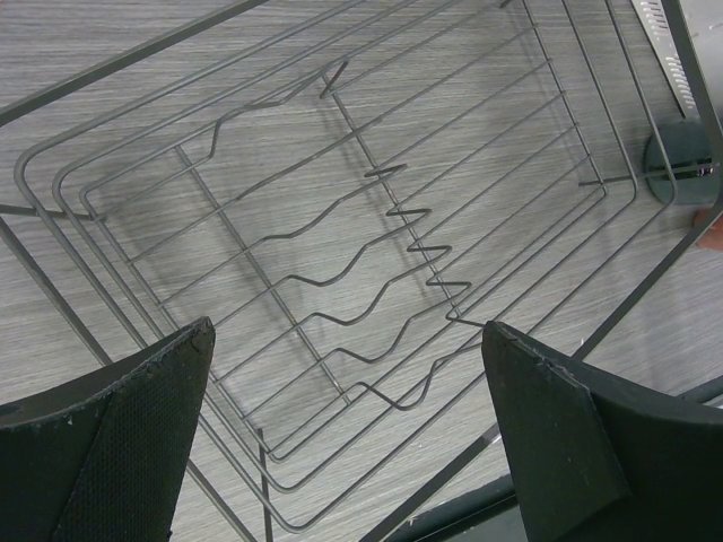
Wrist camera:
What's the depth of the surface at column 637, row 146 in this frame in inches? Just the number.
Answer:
17.6
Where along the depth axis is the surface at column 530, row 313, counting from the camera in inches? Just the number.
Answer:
15.9
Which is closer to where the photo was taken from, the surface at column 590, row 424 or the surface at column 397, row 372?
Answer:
surface at column 590, row 424
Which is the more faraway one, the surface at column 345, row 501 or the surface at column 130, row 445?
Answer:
surface at column 345, row 501
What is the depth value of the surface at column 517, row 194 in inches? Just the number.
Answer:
15.4
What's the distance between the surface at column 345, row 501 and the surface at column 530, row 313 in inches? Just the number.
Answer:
8.9
